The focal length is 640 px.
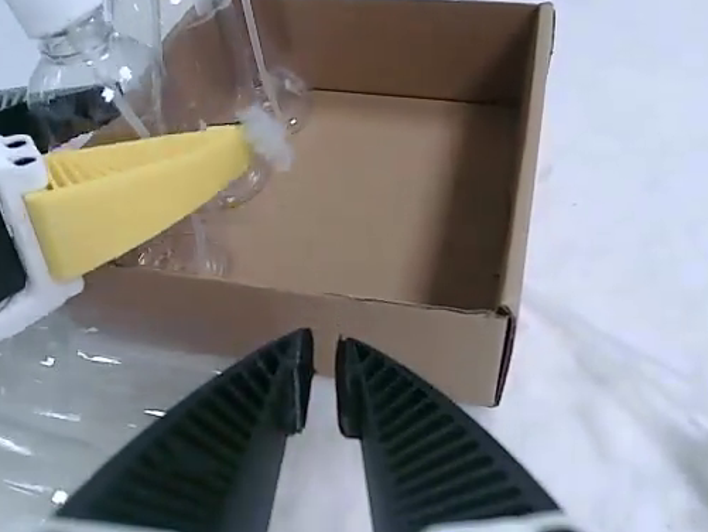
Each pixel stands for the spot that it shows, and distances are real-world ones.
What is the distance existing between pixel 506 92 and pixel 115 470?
0.251m

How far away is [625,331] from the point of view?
0.226 m

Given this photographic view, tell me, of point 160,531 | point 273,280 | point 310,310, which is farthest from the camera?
point 273,280

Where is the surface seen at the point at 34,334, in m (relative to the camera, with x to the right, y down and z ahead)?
(-0.123, 0.026, 0.248)

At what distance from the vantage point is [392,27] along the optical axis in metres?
0.277

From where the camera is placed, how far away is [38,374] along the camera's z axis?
0.237 meters

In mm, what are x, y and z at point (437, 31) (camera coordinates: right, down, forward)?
(36, -101, 274)

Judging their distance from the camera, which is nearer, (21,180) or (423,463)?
(423,463)

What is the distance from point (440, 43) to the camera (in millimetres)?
278

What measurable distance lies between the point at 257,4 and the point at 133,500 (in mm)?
216

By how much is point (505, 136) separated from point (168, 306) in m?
0.166

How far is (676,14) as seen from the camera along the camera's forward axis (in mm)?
334

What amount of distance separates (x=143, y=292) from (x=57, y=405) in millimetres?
59

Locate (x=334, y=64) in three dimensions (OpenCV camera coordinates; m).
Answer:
(-0.009, -0.096, 0.300)

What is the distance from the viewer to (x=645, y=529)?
0.187 meters

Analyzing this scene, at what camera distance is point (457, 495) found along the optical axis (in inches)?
3.57

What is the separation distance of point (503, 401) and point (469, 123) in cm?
13.5

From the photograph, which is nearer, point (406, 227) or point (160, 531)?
point (160, 531)

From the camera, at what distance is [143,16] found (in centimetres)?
20.6

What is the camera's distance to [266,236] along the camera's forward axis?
0.263 meters

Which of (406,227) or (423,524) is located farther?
(406,227)

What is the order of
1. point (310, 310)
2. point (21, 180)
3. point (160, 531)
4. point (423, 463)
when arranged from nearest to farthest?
point (160, 531), point (423, 463), point (21, 180), point (310, 310)

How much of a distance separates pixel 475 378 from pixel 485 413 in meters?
0.023
